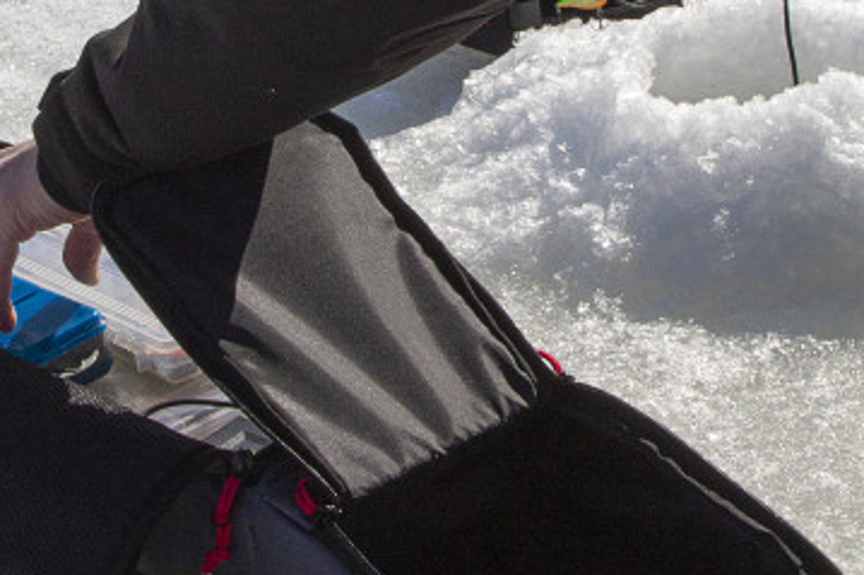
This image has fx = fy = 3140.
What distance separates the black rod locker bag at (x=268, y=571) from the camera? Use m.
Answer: 1.61
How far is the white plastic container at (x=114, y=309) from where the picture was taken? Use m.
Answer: 1.99
